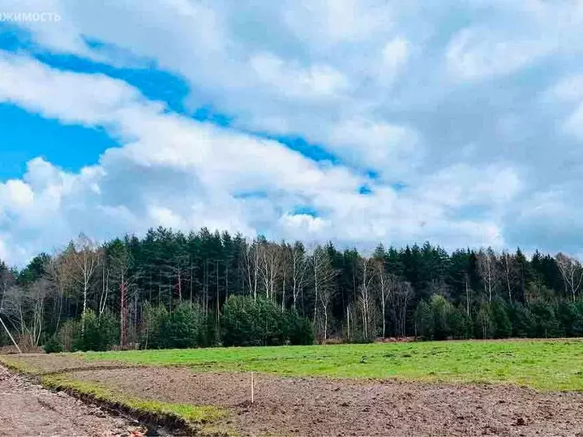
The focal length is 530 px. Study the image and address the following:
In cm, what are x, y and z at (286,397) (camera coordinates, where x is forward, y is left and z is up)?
(1720, 14, -577)

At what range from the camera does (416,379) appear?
21041 mm

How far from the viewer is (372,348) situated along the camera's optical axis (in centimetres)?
5121

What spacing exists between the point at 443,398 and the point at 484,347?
3212 cm

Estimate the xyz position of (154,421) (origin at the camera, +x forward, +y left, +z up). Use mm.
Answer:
(15636, 3916, -5841)

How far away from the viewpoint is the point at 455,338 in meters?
72.8

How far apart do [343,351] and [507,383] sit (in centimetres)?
2850

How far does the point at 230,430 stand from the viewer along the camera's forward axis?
42.7 ft

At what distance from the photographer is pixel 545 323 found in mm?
71965

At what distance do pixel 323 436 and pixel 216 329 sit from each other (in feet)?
207

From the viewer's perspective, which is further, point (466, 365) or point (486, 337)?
point (486, 337)

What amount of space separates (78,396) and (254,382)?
278 inches

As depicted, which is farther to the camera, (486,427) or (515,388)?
(515,388)

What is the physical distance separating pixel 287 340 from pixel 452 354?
37.8 metres

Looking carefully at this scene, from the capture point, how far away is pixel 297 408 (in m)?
15.3

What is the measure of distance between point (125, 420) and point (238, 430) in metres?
5.30

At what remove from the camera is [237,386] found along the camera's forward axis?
21099 mm

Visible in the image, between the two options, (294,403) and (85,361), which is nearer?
(294,403)

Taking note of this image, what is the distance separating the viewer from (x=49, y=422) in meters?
16.6

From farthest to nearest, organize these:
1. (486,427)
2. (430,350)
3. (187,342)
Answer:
(187,342)
(430,350)
(486,427)

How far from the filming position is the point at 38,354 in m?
62.8

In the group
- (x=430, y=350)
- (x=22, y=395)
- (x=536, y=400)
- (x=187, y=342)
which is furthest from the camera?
(x=187, y=342)

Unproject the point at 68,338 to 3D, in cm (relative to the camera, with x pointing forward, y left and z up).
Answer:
(7217, 2915, -1582)
